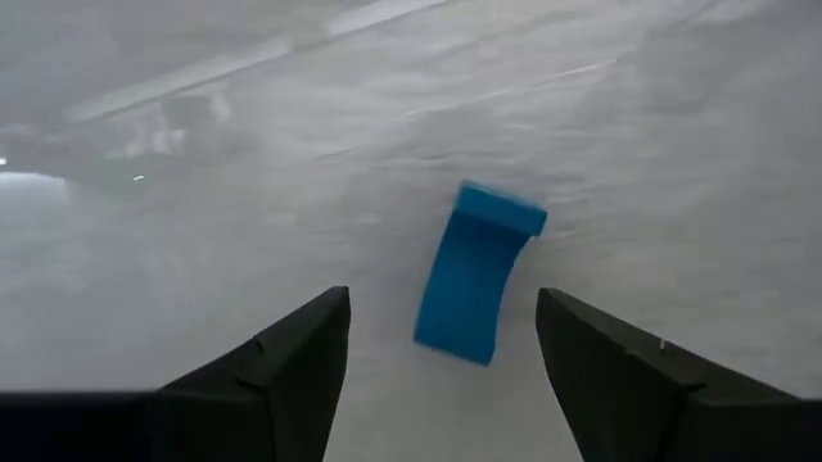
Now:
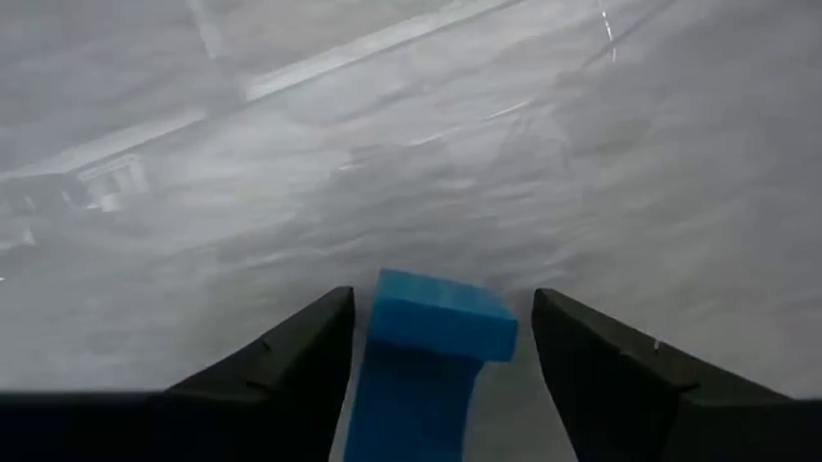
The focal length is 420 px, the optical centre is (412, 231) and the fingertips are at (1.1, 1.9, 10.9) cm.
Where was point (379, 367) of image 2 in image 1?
[455, 237]
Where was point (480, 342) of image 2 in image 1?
[522, 220]
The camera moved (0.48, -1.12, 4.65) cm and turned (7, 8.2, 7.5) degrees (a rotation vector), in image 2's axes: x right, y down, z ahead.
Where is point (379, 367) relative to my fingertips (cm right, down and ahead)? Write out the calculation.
Same point in image 1: (455, 237)
Lens distortion: small
Corrected for the turn = (455, 237) rotated by (-7, -8.2, -7.5) degrees = (399, 287)
Parallax in y = 287 − 367 = -80 px
Pixels from centre = 287 − 231 = 56 px
Depth = (focal length × move down − pixels from centre × move ahead) ÷ parallax = (420 × (-1.12) − 56 × 4.65) ÷ (-80) = (-470.4 − 260.4) ÷ (-80) = -730.8 ÷ (-80) = 9.1 cm
Right of the camera = (x − centre x) × depth ÷ focal length = (379 − 412) × 9.1 ÷ 420 = -0.7 cm
Down from the camera = (y − centre y) × depth ÷ focal length = (367 − 231) × 9.1 ÷ 420 = 2.9 cm
From the fingertips = (right, down, depth) − fingertips = (-0.7, 2.9, 9.1) − (1.1, 1.9, 10.9) = (-1.8, 1.0, -1.8) cm
Would closing now pinch that exact spot? yes
